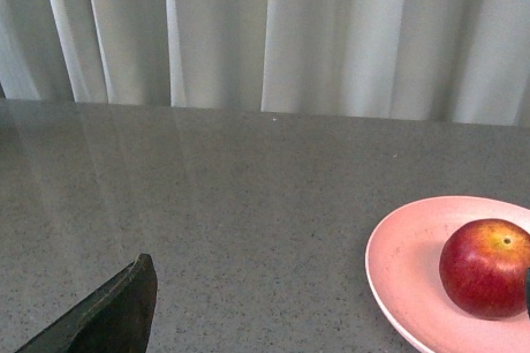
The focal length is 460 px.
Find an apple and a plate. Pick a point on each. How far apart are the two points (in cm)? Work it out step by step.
Apple: at (487, 254), depth ≈ 35.4 cm
Plate: at (457, 343), depth ≈ 36.5 cm
Offset across the image ≈ 7.5 cm
Depth offset = 36.5 − 35.4 = 1.1 cm
Straight-line distance = √(offset across the image² + depth offset²) = √(7.5² + 1.1²) = 7.6 cm
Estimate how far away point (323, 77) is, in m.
0.739
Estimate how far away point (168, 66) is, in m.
0.756
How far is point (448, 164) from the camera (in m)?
0.610
